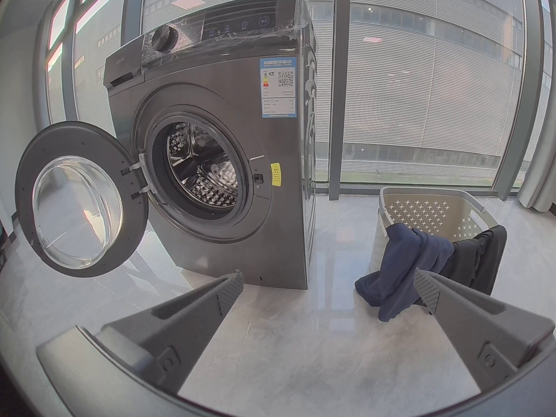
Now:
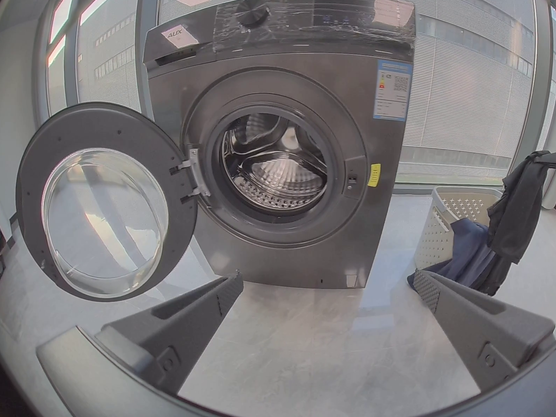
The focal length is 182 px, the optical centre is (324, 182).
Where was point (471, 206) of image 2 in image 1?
[434, 209]
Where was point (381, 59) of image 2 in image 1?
[262, 58]
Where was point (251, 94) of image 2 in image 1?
[171, 106]
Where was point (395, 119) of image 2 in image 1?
[284, 116]
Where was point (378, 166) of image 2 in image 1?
[277, 165]
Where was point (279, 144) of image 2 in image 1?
hidden
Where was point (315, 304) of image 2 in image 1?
[257, 300]
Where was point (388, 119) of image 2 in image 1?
[277, 117]
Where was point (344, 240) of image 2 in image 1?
[268, 239]
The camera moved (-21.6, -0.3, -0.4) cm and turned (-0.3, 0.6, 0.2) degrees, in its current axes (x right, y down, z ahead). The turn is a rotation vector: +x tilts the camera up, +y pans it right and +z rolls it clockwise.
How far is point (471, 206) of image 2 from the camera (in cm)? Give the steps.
In image 1: (434, 209)
Lens distortion: too large to triangulate
Depth ≈ 65.6 cm
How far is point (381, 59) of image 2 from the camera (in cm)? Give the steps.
In image 1: (262, 58)
Lens distortion: too large to triangulate
Depth ≈ 28.0 cm
